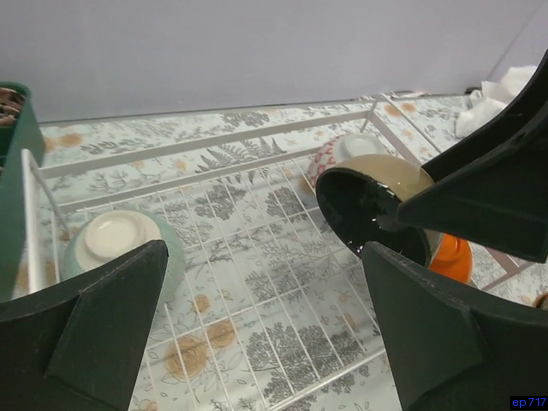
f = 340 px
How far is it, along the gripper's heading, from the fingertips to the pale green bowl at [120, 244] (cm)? 7.3 cm
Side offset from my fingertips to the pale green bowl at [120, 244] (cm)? left 12.1 cm
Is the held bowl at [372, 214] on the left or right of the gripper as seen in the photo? right
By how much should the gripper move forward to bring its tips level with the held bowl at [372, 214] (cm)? 10.4 cm
